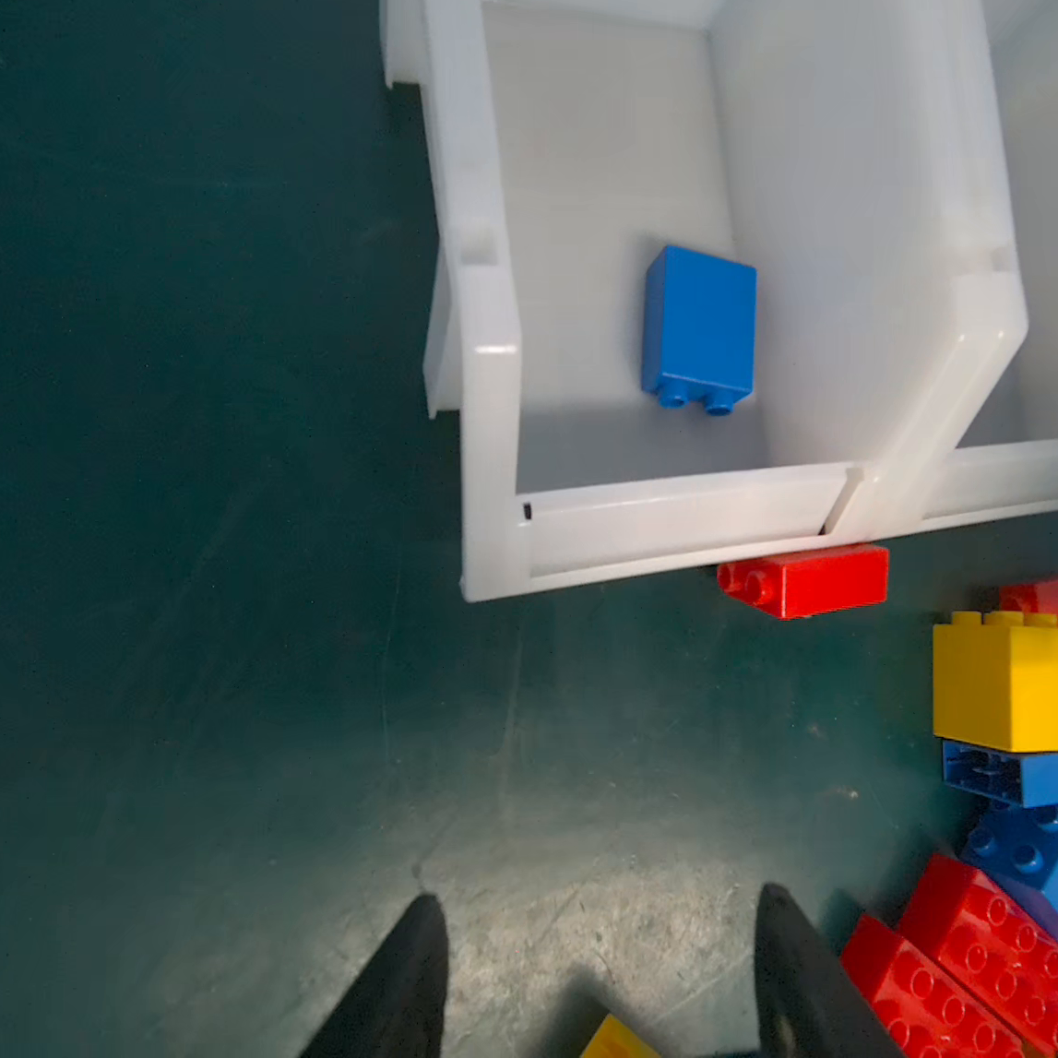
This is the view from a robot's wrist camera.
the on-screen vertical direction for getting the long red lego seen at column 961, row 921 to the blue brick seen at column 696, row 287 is up
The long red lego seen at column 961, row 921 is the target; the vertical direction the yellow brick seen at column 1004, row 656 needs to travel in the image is down.
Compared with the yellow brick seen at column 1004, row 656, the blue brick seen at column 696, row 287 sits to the left in the photo.
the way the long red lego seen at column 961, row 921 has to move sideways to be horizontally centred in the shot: left.
